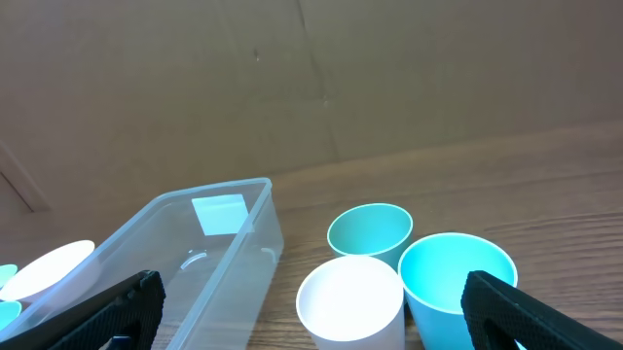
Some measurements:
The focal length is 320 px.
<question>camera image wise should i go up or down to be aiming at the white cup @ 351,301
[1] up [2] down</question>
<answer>2</answer>
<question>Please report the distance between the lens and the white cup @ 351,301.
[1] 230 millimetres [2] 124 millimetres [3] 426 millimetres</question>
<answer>1</answer>
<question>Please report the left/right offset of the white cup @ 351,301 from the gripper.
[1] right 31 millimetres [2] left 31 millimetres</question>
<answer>1</answer>
